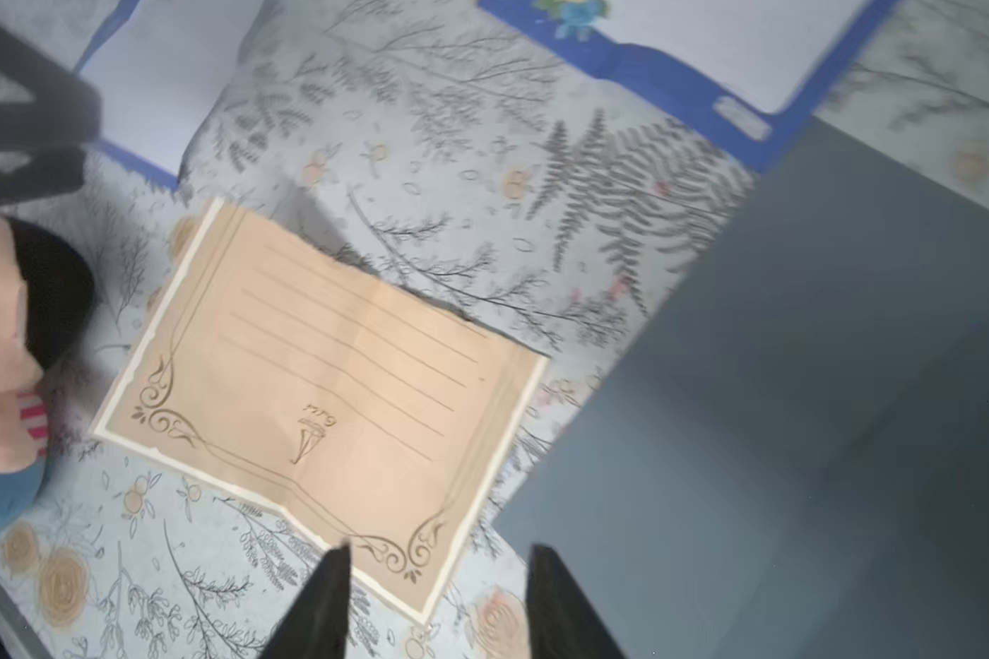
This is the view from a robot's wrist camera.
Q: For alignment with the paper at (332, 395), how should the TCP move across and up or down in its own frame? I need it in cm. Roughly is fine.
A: Left 6 centimetres, then down 6 centimetres
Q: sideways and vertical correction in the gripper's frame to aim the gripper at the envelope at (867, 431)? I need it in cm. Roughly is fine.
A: Right 17 centimetres, then down 4 centimetres
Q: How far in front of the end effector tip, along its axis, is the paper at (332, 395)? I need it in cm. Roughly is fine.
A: 14 centimetres
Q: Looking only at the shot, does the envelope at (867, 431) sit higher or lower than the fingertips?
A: Higher
